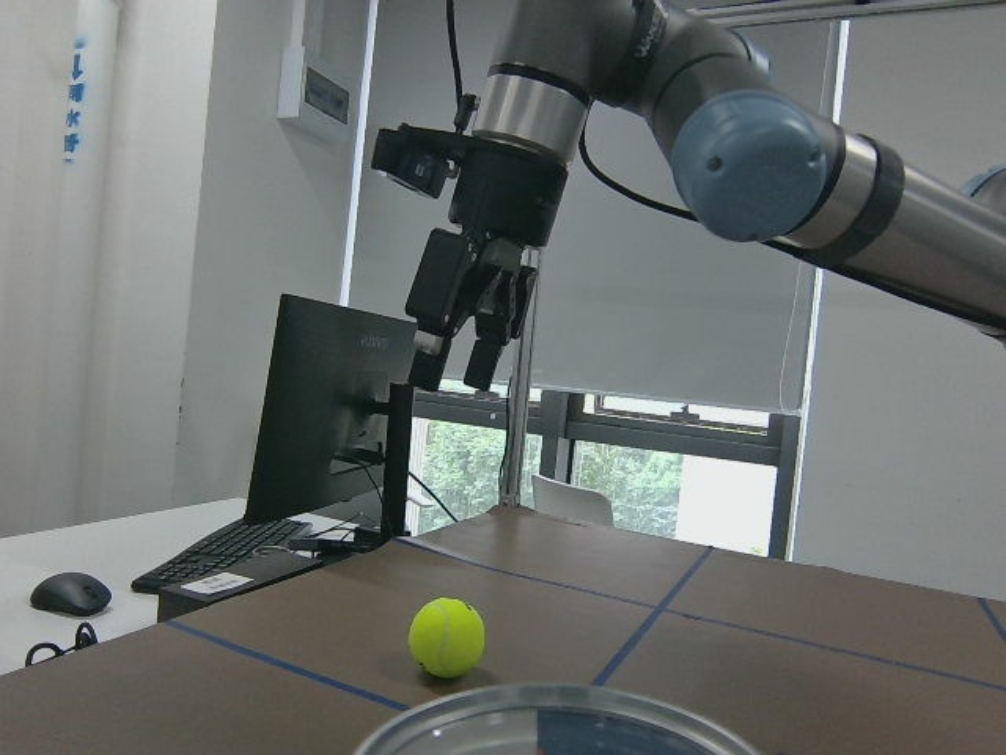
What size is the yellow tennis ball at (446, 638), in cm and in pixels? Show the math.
Physical span ≈ 6.6 cm
Endpoints: (446, 598), (446, 677)
Span in the image = 677 - 598 = 79 px
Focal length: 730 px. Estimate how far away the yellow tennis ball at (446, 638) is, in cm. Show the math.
Depth = focal length · physical span / span in the image = 730 · 6.6 / 79 = 61.0 cm
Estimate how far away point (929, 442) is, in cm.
220.3
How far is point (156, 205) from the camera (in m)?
2.265
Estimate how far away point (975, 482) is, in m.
2.159
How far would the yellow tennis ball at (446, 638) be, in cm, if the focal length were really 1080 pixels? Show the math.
Depth = focal length · physical span / span in the image = 1080 · 6.6 / 79 = 90.2 cm
